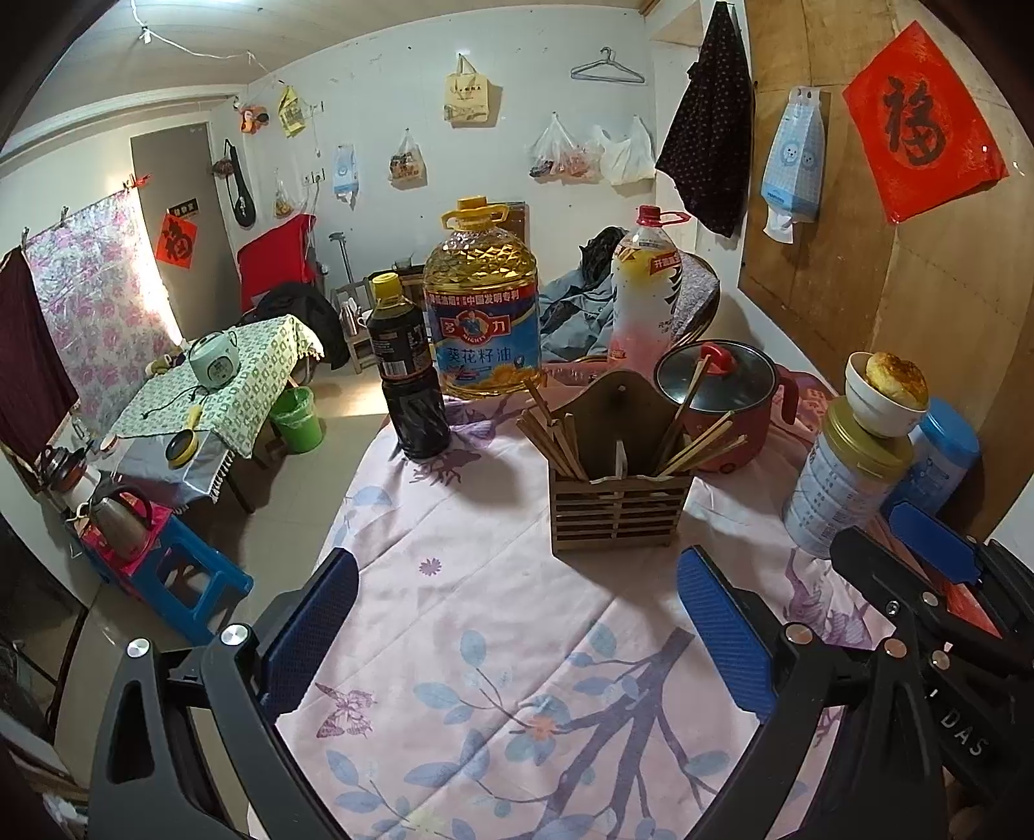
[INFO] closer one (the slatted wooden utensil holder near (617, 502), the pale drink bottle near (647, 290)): the slatted wooden utensil holder
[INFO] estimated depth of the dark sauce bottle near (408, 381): 49.9 cm
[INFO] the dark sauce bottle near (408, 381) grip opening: 7.2 cm
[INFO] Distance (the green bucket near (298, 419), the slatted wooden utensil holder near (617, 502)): 168.4 cm
